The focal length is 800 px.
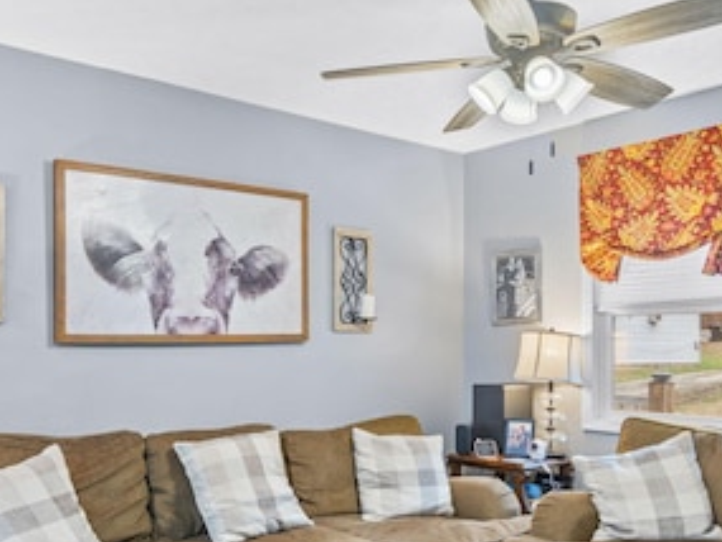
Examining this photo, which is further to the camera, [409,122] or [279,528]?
[409,122]

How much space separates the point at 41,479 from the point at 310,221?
6.51 feet

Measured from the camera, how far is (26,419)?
3209mm

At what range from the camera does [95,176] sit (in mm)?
3436

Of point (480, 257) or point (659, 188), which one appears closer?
point (659, 188)

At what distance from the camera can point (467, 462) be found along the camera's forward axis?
4.23 metres

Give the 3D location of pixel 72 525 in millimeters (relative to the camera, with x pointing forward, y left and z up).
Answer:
(2681, 997, -878)

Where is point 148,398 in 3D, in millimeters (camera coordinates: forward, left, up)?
(3566, 967, -583)

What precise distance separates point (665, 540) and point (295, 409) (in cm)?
185

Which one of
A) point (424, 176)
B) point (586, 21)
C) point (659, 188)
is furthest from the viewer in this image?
point (424, 176)

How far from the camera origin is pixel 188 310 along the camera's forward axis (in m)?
3.71

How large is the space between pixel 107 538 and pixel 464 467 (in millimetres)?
2086

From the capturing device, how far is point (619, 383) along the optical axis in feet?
13.8

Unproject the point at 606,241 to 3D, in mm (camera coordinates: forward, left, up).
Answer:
(4227, -1276, 145)

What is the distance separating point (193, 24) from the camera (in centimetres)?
304

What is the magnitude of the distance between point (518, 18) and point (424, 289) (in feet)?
8.66

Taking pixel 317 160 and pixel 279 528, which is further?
pixel 317 160

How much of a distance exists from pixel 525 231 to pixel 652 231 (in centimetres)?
80

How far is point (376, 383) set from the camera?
4494 mm

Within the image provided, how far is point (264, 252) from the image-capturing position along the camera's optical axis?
400cm

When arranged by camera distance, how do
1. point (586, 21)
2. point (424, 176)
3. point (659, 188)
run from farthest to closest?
point (424, 176)
point (659, 188)
point (586, 21)

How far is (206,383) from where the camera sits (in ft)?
12.4

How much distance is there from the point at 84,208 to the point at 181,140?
593mm
